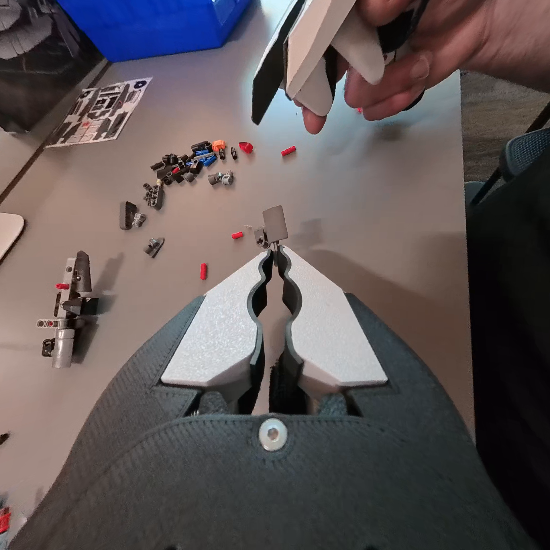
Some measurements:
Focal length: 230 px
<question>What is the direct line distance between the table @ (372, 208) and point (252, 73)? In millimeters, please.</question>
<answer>283 mm</answer>
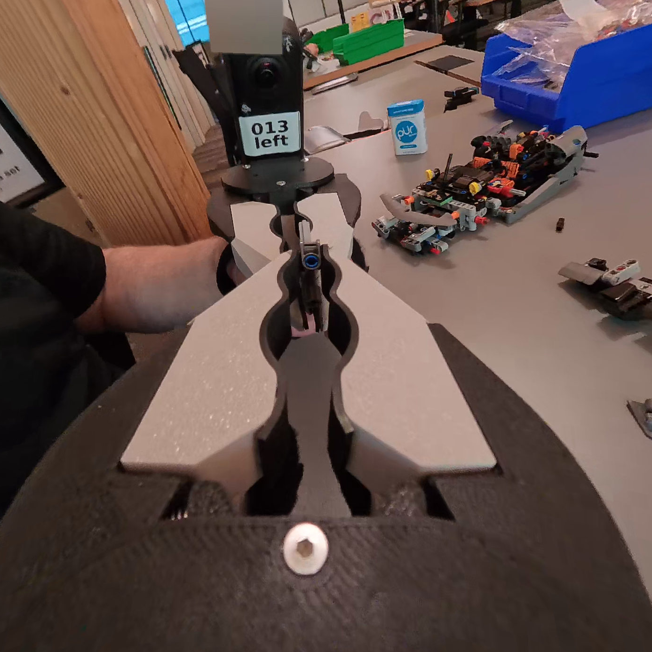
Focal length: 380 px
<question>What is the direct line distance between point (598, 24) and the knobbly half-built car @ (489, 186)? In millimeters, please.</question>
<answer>336 mm</answer>
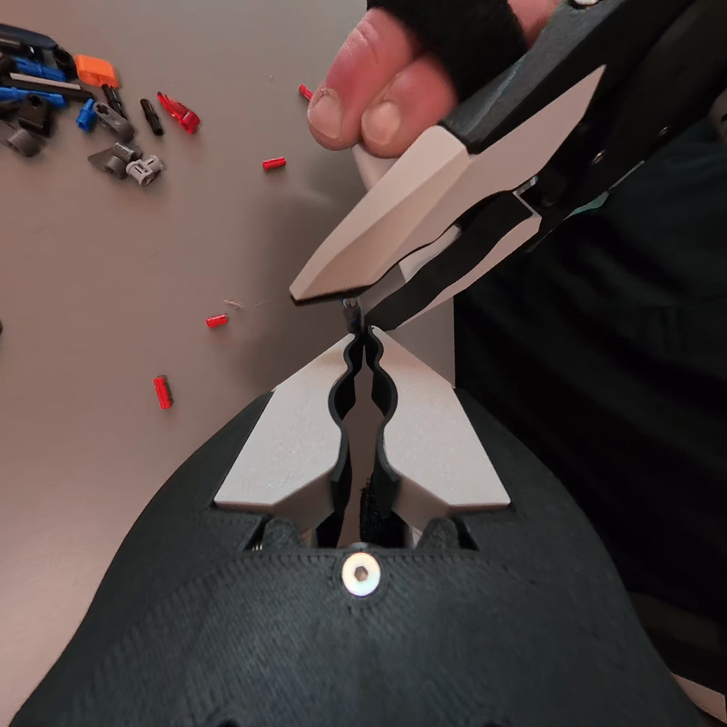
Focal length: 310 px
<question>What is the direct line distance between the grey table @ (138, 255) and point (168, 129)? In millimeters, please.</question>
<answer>76 mm</answer>
